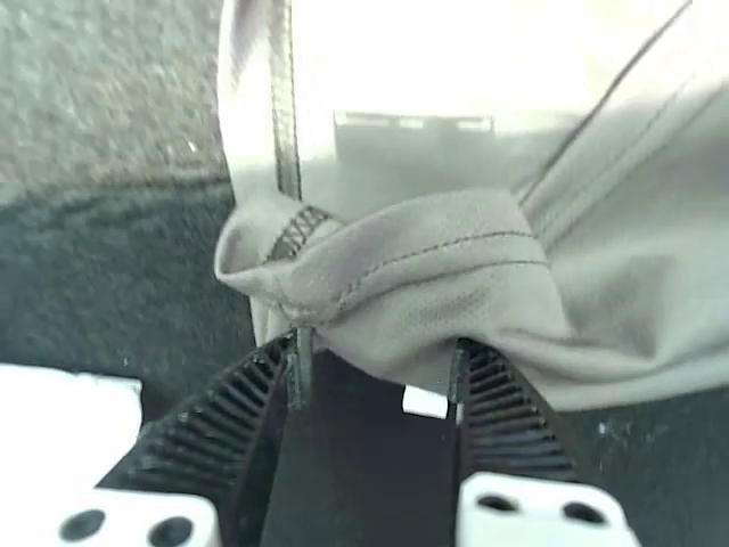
Is the point at x=551, y=339 in excess of 20cm from the lens?
[1] Yes
[2] No
2
need distance the shirt at pixel x=456, y=285 to the point at x=314, y=296
[1] 9.8cm
[2] 15.9cm
[3] 3.7cm
[4] 6.0cm
3
What depth does the camera see the shirt at pixel x=456, y=285 at?
[1] 13.4cm
[2] 20.2cm
[3] 30.4cm
[4] 45.8cm
1
is the camera less than 30cm away from the point at x=475, y=339
[1] No
[2] Yes
2
What is the distance between the camera and the point at x=677, y=213?
[1] 14.0cm
[2] 8.0cm
[3] 4.6cm
[4] 2.6cm
1
Is the point at x=314, y=296 further away from the camera than the point at x=73, y=519?
[1] No
[2] Yes
2
Checking: how far is the point at x=103, y=352 from my camera right now?
[1] 16.6cm
[2] 29.8cm
1
